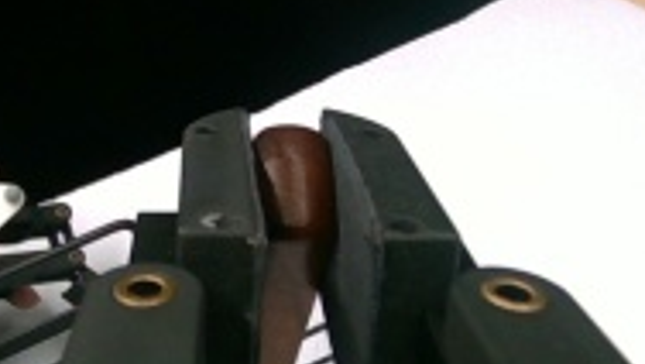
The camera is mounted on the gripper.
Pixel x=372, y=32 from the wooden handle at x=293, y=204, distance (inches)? 43.8 in
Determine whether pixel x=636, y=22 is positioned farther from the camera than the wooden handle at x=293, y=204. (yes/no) yes
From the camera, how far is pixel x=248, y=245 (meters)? 0.075 m
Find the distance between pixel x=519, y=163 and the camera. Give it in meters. 0.401 m
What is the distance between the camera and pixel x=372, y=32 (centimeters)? 118.3 cm
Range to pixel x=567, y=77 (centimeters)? 44.5 cm
